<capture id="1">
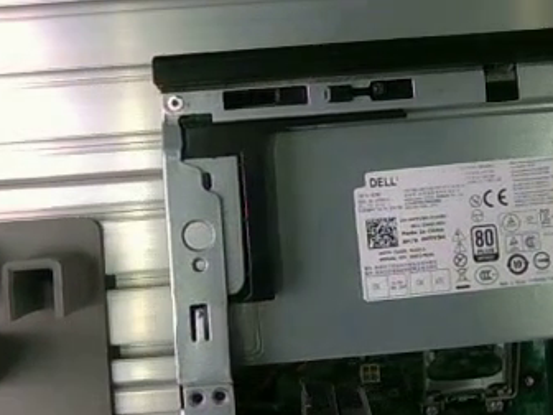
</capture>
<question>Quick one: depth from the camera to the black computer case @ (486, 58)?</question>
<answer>The depth is 20.5 centimeters.</answer>
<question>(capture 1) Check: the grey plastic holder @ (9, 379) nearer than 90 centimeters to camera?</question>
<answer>yes</answer>
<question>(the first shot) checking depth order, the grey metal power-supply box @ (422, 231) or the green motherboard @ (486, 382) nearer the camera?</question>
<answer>Pretty sure it's the grey metal power-supply box.</answer>
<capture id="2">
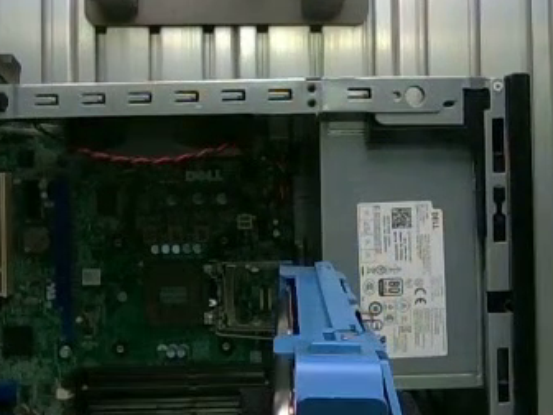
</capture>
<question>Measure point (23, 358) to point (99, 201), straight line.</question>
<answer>It comes to 12.2 centimeters.</answer>
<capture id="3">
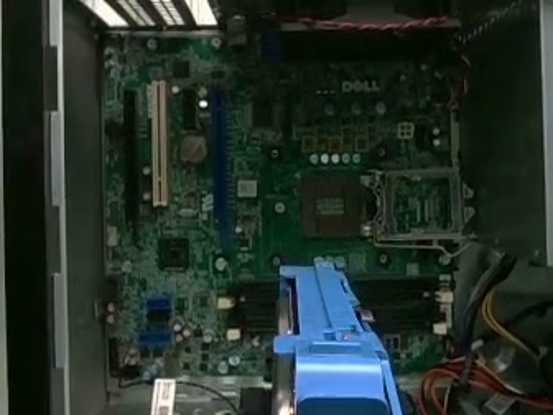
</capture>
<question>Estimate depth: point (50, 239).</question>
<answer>30.6 centimeters or so.</answer>
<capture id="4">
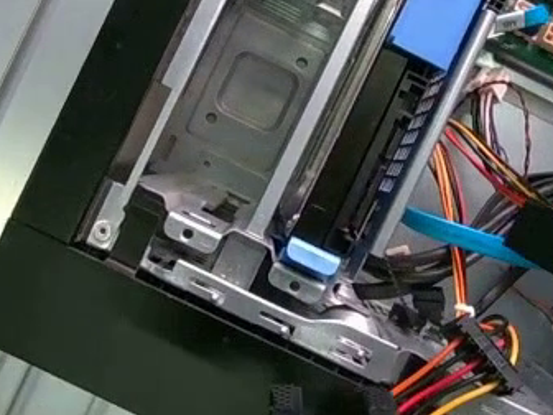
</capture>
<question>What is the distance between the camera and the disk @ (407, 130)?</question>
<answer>That's 20.5 centimeters.</answer>
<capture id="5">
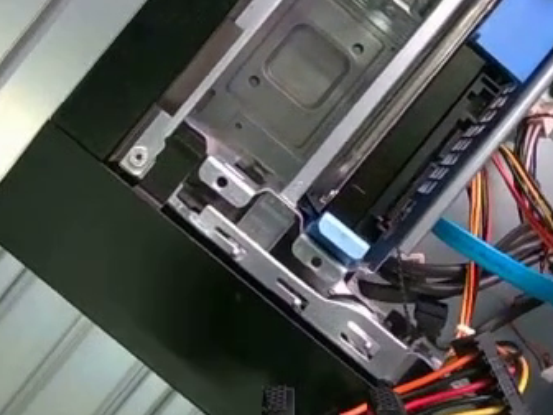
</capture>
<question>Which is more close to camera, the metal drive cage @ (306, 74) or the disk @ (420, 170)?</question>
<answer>The closer one is the disk.</answer>
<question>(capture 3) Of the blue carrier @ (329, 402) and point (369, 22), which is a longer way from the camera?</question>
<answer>point (369, 22)</answer>
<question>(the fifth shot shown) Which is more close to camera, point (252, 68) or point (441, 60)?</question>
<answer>Point (441, 60), by the look of it.</answer>
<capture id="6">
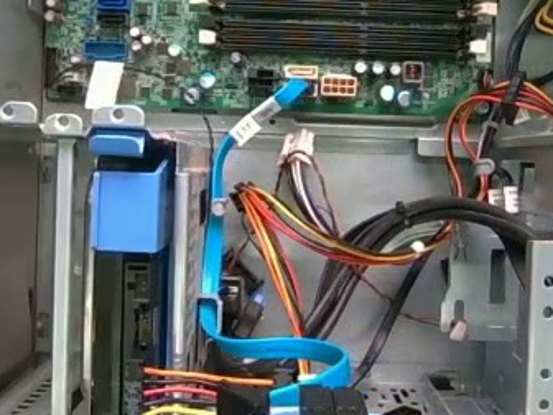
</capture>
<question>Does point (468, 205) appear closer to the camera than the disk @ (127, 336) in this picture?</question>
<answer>no</answer>
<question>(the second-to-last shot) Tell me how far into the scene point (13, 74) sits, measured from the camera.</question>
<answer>Close to 34.9 centimeters.</answer>
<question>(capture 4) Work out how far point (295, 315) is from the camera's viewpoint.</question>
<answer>The depth is 19.1 centimeters.</answer>
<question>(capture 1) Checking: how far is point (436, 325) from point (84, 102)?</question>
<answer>Roughly 24.7 centimeters.</answer>
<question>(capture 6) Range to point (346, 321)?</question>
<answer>That's 37.5 centimeters.</answer>
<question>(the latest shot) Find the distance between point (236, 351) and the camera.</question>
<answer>I'd estimate 27.1 centimeters.</answer>
